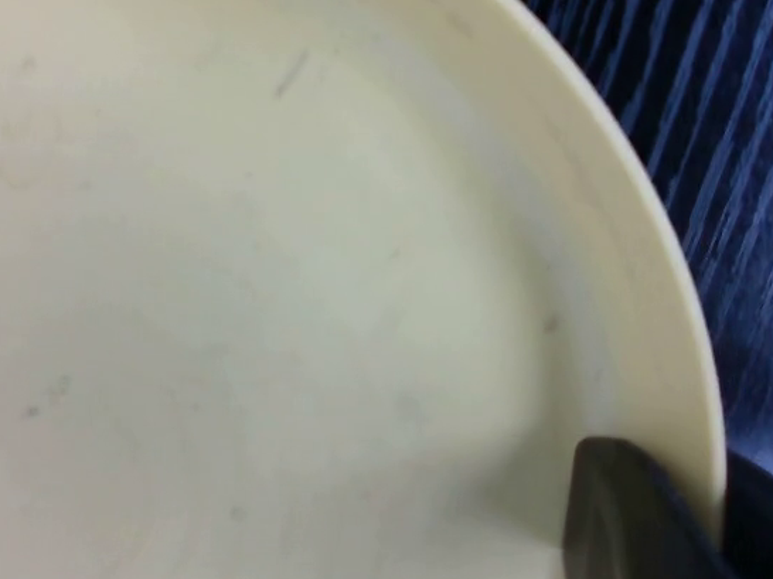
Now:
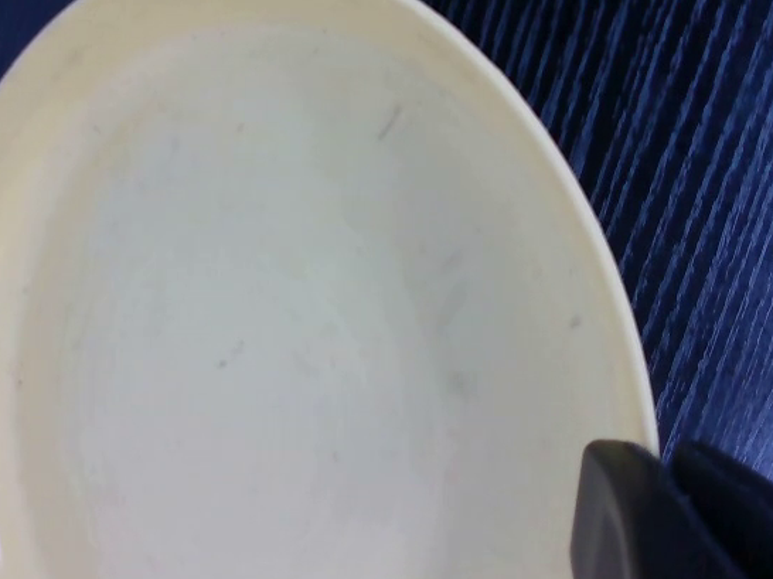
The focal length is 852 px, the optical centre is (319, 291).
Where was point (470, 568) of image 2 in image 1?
out of view
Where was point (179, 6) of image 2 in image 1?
out of view
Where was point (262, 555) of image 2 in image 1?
out of view
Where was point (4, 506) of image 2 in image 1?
out of view
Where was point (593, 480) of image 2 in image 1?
on the gripper
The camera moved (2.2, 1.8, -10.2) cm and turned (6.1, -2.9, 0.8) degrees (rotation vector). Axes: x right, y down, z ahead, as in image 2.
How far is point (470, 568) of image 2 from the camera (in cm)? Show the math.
Same point in image 1: out of view, so can't triangulate
Estimated depth ≈ 17.9 cm
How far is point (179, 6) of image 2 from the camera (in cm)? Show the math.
Same point in image 1: out of view, so can't triangulate
Estimated depth ≈ 18.3 cm
